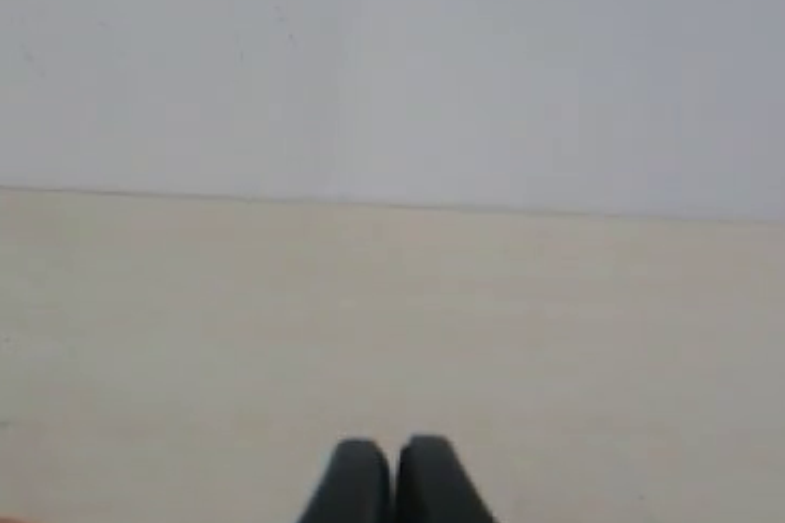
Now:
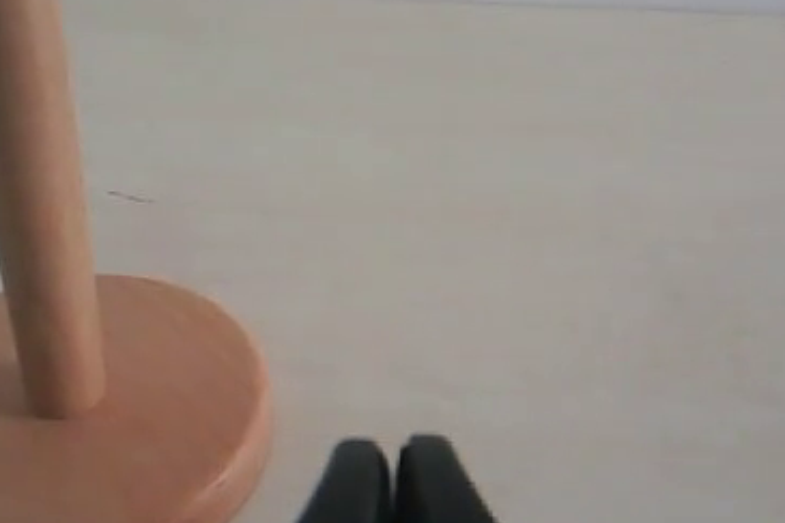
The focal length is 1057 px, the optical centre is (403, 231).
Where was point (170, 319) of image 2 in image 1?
out of view
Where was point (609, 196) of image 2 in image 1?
[459, 404]
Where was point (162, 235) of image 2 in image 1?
[13, 461]
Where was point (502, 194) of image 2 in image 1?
[356, 405]
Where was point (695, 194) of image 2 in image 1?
[538, 400]
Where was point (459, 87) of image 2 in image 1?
[317, 293]
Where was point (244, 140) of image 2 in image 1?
[102, 354]
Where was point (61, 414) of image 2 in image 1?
out of view
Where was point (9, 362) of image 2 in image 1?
out of view
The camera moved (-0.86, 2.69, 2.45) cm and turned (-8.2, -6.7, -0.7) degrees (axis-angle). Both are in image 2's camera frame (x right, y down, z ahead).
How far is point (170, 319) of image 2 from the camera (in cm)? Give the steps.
Same point in image 1: out of view, so can't triangulate
Depth by eye ≈ 37.7 cm
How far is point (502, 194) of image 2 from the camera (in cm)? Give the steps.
Same point in image 1: (356, 405)
Lens distortion: small
With the camera's turn undone = (356, 405) rotated by (8.2, 6.7, 0.7) degrees = (479, 252)
Shift in y = 252 − 194 = 58 px
Pixels from centre = 252 − 231 = 21 px
Depth = (focal length × move down − pixels from centre × move ahead) / shift = (1057 × 2.69 − 21 × 2.45) / 58 = (2843.33 − 51.45) / 58 = 2791.88 / 58 = 48.1 cm
